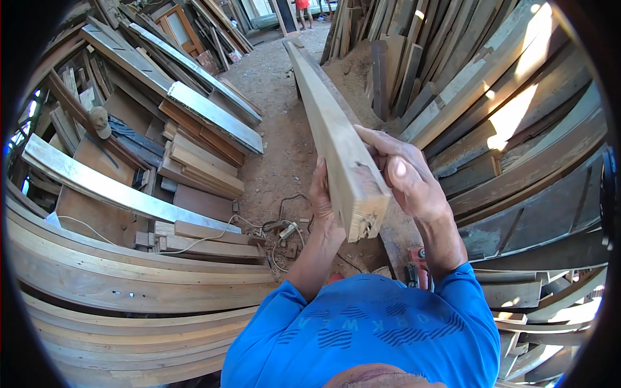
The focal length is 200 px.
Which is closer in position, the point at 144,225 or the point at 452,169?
the point at 452,169

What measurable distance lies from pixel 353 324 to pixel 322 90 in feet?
1.39

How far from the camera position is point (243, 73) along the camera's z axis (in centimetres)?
311.5

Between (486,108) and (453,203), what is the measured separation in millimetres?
580

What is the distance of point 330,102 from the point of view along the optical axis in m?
0.31

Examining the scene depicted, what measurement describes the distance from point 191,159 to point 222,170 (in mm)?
363

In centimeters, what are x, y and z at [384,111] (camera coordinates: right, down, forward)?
(63.4, -73.9, 151.7)

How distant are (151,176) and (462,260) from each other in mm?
1899

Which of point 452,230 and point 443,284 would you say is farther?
point 443,284

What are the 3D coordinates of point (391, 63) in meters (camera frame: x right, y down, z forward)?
(0.654, -1.076, 1.245)

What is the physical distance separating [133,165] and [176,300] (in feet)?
3.79

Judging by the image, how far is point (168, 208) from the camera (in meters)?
1.10

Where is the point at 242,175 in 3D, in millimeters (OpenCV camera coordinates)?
(-701, -225, 1963)

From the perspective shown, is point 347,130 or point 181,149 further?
point 181,149

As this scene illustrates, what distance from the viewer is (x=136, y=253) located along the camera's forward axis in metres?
0.69

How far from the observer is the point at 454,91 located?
771 millimetres

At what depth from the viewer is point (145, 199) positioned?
38.88 inches

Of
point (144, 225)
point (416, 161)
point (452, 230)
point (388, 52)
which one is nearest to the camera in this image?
point (416, 161)

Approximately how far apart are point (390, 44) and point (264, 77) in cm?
233.1

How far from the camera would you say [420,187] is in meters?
0.17

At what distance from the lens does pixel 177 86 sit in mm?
1223

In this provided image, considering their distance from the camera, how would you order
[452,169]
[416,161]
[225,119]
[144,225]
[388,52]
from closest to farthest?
[416,161] → [452,169] → [144,225] → [388,52] → [225,119]

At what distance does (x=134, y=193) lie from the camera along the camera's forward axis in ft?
3.33
